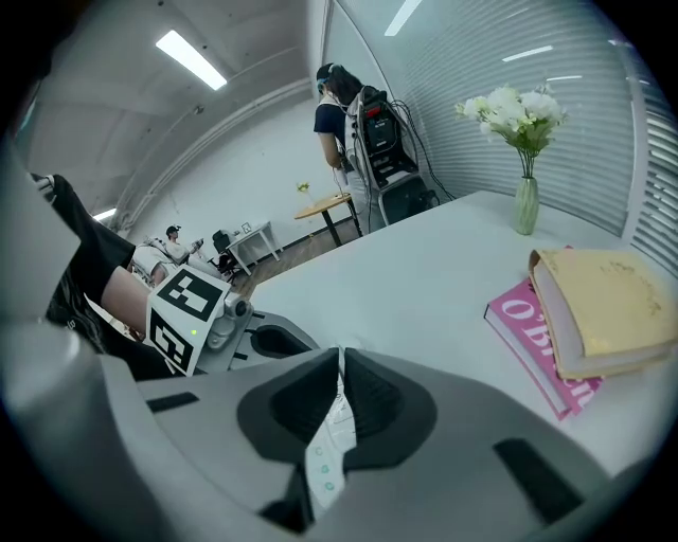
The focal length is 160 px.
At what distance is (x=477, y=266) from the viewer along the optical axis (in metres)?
0.245

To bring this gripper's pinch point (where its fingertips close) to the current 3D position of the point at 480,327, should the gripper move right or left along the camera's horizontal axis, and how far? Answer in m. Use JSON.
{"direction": "right", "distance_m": 0.191}

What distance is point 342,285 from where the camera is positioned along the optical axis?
36.6 centimetres

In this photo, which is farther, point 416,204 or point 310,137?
point 310,137

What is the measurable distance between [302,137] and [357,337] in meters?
3.670

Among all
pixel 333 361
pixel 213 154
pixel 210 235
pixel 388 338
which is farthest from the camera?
pixel 210 235

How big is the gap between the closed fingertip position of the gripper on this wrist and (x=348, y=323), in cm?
16.9

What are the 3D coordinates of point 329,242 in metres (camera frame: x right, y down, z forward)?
(-0.197, -0.502, 2.821)

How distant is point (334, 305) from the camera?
1.057ft

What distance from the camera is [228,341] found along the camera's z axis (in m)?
0.135

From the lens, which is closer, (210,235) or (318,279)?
(318,279)

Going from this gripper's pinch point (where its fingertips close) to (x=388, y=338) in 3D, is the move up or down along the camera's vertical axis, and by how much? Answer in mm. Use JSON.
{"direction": "down", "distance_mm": 45}

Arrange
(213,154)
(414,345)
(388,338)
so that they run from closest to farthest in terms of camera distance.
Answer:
(414,345)
(388,338)
(213,154)

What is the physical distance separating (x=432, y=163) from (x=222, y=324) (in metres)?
1.107

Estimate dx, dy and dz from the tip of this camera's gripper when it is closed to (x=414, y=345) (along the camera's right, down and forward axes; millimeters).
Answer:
(105, 47, 85)

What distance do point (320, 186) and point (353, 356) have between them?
136.89 inches

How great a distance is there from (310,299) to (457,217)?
0.483m

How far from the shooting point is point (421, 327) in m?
0.208

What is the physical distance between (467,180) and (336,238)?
166.3cm

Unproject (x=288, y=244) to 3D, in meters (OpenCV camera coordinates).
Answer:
(-1.216, -0.629, 3.591)

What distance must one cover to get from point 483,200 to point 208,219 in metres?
4.688

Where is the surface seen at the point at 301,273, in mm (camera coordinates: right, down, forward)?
(-128, 9, 507)

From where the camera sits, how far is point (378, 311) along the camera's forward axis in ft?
0.867

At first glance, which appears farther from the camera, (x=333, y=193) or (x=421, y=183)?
(x=333, y=193)

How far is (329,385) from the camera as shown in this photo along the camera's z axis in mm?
93

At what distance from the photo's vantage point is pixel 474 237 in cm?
30.9

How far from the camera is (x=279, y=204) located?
3.158 m
